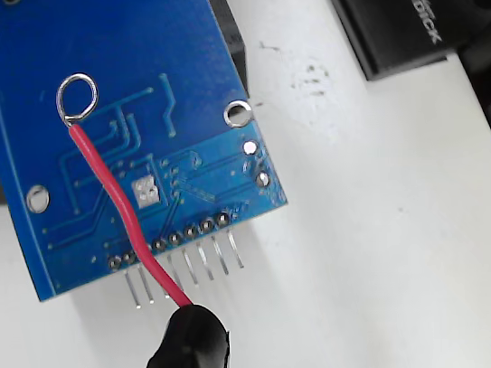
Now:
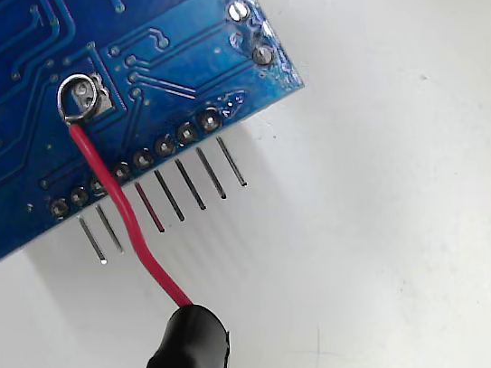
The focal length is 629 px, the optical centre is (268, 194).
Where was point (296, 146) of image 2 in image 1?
[287, 242]
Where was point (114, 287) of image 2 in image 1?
[136, 330]
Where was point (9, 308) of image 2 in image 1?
[50, 336]
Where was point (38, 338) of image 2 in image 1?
[70, 362]
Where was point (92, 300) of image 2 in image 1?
[118, 338]
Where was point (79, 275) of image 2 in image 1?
[110, 318]
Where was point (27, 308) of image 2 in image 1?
[65, 338]
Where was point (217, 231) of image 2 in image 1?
[220, 299]
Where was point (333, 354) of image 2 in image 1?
out of view
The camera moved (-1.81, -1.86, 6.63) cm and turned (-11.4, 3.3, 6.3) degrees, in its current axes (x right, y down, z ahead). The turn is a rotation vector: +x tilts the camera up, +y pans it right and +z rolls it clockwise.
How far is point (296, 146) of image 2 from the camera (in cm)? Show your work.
Same point in image 1: (287, 242)
Lens distortion: small
Corrected for the turn = (287, 242) rotated by (11.4, -3.3, -6.3) degrees = (249, 116)
Shift in x = 249 - 296 = -47 px
Pixels from centre = 249 - 268 = -19 px
Depth = (focal length * move right - pixels from centre * move ahead) / shift = (629 * (-1.81) - (-19) * 6.63) / (-47) = (-1138.49 - (-125.97)) / (-47) = -1012.52 / (-47) = 21.5 cm
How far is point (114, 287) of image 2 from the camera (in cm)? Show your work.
Same point in image 1: (136, 330)
Lens distortion: too large to triangulate
Estimated depth ~ 21.5 cm
